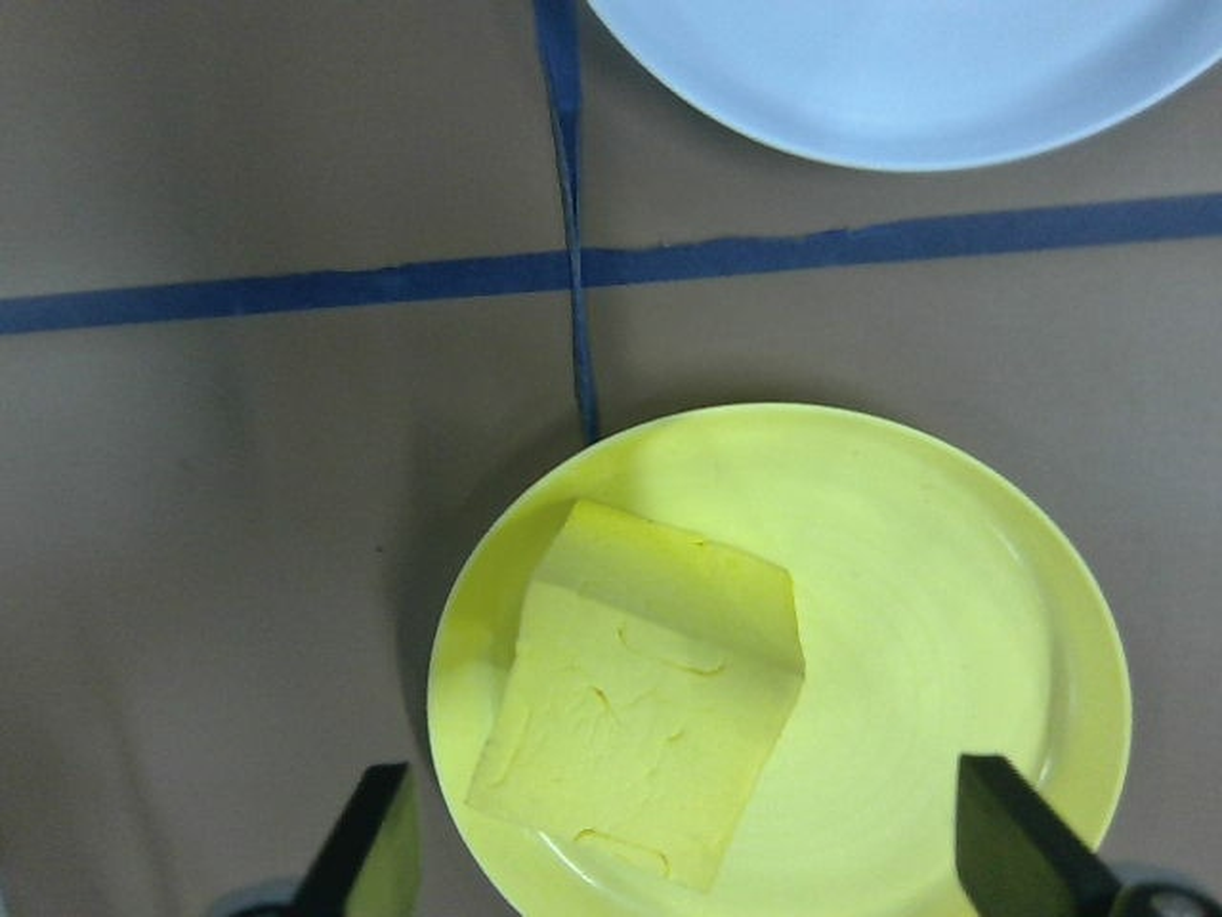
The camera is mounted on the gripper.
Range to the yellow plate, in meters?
About 0.248 m.
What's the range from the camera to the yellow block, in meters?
About 0.202 m.
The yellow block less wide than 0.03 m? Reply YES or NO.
NO.
